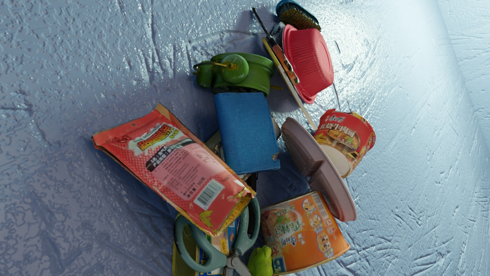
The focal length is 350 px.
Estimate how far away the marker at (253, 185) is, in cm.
64.5
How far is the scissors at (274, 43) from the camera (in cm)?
71.5
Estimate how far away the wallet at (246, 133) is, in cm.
57.1
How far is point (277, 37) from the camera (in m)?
0.791
